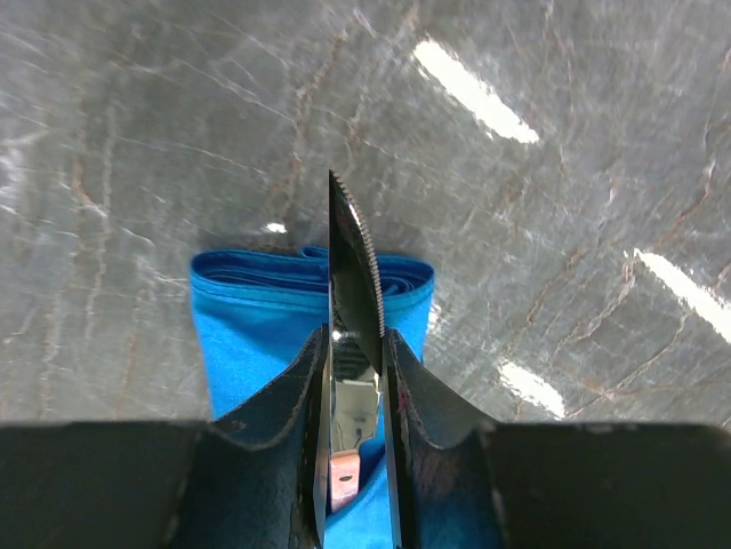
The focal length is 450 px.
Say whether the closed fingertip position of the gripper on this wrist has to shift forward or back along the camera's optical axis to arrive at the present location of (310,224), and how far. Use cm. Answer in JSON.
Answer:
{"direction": "forward", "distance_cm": 2.2}

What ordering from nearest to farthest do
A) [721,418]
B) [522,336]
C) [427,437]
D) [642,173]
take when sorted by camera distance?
[427,437] < [642,173] < [522,336] < [721,418]

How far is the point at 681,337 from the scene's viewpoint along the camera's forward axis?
207mm

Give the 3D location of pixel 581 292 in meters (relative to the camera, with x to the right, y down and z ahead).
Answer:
(0.095, 0.007, 0.192)

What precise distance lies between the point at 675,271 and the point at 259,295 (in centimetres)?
17.6

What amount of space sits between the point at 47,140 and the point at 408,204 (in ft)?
0.421

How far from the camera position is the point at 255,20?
0.459ft

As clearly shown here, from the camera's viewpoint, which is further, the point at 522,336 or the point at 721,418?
the point at 721,418

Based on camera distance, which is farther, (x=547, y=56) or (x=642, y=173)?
(x=642, y=173)

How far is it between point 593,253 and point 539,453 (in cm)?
17.4

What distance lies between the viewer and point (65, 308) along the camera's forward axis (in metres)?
0.180

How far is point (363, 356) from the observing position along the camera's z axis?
0.452 ft

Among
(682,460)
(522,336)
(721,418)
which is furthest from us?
(721,418)

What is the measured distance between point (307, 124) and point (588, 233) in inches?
4.69

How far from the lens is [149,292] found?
0.180m

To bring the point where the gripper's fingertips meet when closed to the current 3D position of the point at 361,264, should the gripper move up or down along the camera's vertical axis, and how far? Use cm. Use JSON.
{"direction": "up", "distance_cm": 2.4}

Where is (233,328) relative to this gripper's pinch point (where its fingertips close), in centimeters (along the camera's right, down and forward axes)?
(-4.9, 0.0, 2.6)

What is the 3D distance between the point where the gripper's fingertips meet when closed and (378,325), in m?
0.017

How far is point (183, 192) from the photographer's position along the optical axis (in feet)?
0.534

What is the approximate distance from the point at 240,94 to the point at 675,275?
19.1cm

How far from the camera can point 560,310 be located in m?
0.196

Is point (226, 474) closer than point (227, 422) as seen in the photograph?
Yes

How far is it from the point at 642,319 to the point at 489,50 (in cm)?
13.8

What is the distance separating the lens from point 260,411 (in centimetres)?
8.2

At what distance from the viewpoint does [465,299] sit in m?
0.190

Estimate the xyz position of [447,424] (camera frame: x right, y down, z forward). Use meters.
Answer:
(0.014, 0.024, 0.073)

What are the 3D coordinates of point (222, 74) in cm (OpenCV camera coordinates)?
(-4.7, -6.6, 14.6)
